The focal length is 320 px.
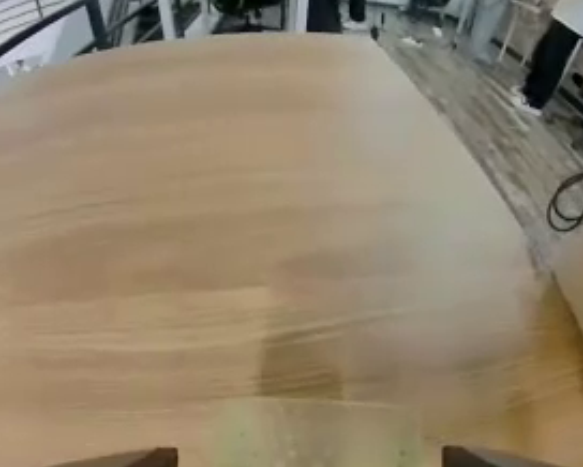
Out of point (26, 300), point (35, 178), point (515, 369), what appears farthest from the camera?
point (35, 178)

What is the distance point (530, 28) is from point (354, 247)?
4.44 meters

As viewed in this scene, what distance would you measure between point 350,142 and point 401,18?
4.78m

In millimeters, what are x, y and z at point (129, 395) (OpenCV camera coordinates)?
(-87, 81, 146)

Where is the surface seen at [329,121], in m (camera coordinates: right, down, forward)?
(0.039, -0.121, 0.345)

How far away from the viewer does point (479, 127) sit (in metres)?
2.06

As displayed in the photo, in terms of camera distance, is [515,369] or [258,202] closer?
[515,369]

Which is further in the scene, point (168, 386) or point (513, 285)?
point (513, 285)

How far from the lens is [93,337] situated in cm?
16.8

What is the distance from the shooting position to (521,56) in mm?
3116

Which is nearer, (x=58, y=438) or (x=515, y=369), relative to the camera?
(x=58, y=438)

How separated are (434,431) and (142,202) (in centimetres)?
25.6

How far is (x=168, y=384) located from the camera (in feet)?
0.50

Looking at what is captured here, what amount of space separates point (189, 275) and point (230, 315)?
4.1 cm

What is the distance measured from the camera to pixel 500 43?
336.3cm

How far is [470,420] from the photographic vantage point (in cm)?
13.7

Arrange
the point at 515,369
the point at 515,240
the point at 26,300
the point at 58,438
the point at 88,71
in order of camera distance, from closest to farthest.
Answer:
1. the point at 58,438
2. the point at 515,369
3. the point at 26,300
4. the point at 515,240
5. the point at 88,71

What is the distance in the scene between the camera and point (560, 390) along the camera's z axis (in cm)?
14.5

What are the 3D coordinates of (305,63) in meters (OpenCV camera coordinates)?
(0.018, -0.259, 0.476)

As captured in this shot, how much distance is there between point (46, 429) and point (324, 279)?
7.21 inches

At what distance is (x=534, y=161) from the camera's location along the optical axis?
1819 millimetres

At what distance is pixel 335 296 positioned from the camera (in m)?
0.19

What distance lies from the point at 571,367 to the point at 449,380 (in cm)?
9.6
